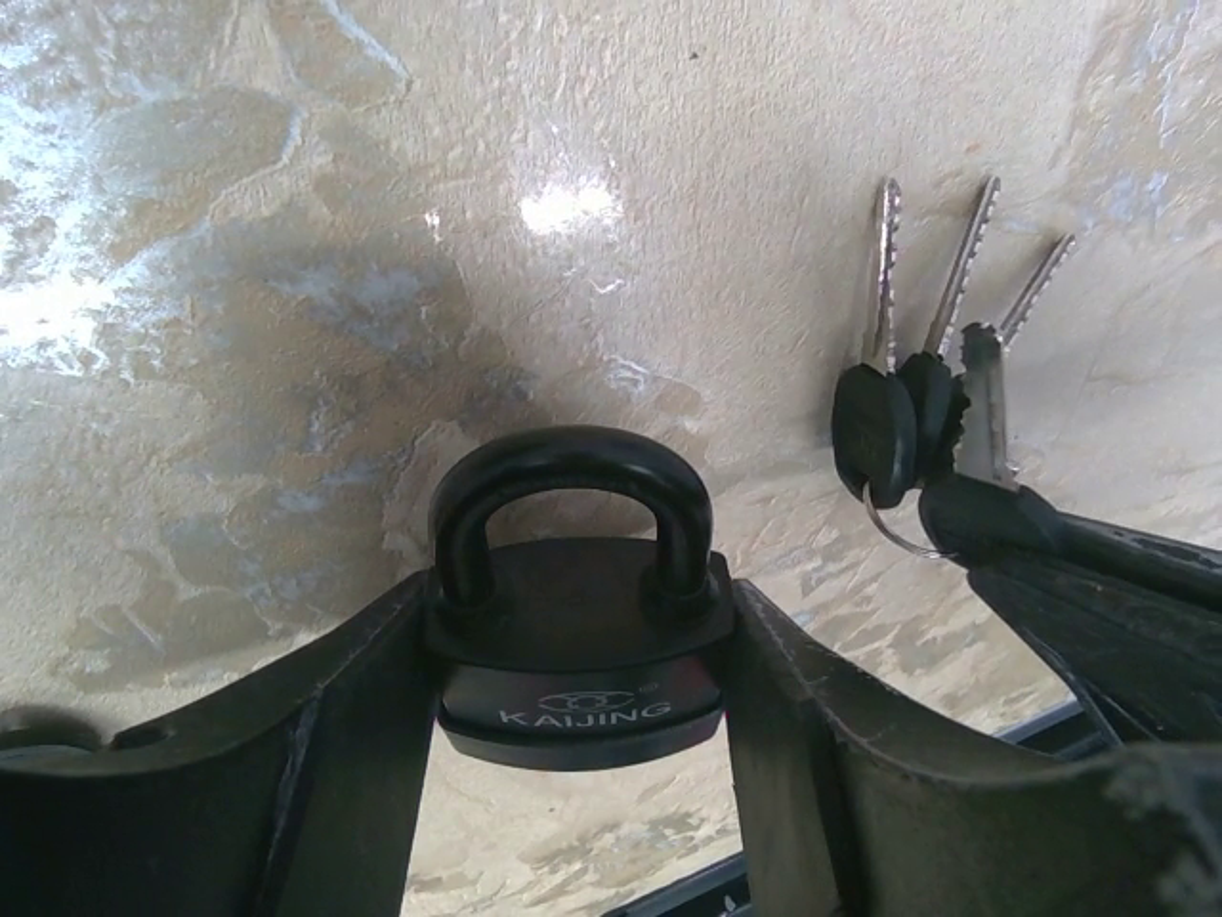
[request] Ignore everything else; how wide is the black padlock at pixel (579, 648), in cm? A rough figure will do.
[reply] about 5 centimetres
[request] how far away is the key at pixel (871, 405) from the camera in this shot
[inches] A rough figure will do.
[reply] about 6 inches
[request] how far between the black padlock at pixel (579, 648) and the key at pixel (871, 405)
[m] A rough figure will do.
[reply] about 0.08 metres
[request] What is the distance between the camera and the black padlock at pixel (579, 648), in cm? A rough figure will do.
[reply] about 11 centimetres
